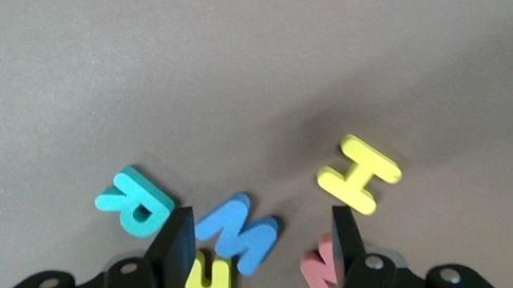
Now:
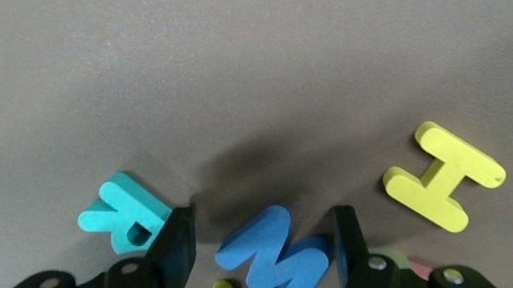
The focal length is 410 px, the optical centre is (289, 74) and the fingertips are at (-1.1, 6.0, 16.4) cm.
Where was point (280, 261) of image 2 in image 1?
[241, 234]
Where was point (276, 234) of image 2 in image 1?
[238, 213]
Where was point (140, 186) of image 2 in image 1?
[144, 176]
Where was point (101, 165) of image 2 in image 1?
[114, 158]
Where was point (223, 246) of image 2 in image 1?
[199, 221]
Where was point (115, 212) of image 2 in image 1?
[124, 196]
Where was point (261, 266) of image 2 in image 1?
[226, 237]
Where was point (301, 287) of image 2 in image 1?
[255, 254]
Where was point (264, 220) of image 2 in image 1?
[230, 202]
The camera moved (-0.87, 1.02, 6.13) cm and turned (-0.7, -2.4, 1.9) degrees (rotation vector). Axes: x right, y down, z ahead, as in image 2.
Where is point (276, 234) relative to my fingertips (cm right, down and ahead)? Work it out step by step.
Same point in image 1: (238, 213)
Lens distortion: small
Corrected for the turn = (238, 213) rotated by (0.7, 2.4, -1.9) degrees = (260, 208)
Parallax in y = 208 − 234 = -26 px
Pixels from centre = 208 − 74 = 134 px
Depth = (focal length × move down − pixels from centre × move ahead) ÷ parallax = (410 × 1.02 − 134 × 6.13) ÷ (-26) = (418.2 − 821.42) ÷ (-26) = -403.22 ÷ (-26) = 15.5 cm
Right of the camera = (x − centre x) × depth ÷ focal length = (276 − 289) × 15.5 ÷ 410 = -0.5 cm
Down from the camera = (y − centre y) × depth ÷ focal length = (234 − 74) × 15.5 ÷ 410 = 6.0 cm
Offset = (right, down, depth) − fingertips = (-0.5, 6.0, 15.5) − (-1.1, 6.0, 16.4) = (0.6, 0.0, -0.9) cm
Between the fingers? yes
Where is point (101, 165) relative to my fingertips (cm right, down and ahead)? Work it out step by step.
Same point in image 1: (114, 158)
Lens distortion: small
Corrected for the turn = (114, 158) rotated by (0.7, 2.4, -1.9) degrees = (137, 157)
Parallax in x = 137 − 101 = 36 px
Pixels from centre = 137 − 289 = -152 px
Depth = (focal length × move right − pixels from centre × move ahead) ÷ parallax = (410 × (-0.87) − (-152) × 6.13) ÷ 36 = (-356.7 − (-931.76)) ÷ 36 = 575.06 ÷ 36 = 16.0 cm
Right of the camera = (x − centre x) × depth ÷ focal length = (101 − 289) × 16.0 ÷ 410 = -7.3 cm
Down from the camera = (y − centre y) × depth ÷ focal length = (165 − 74) × 16.0 ÷ 410 = 3.6 cm
Offset = (right, down, depth) − fingertips = (-7.3, 3.6, 16.0) − (-1.1, 6.0, 16.4) = (-6.2, -2.4, -0.4) cm
Between the fingers? no
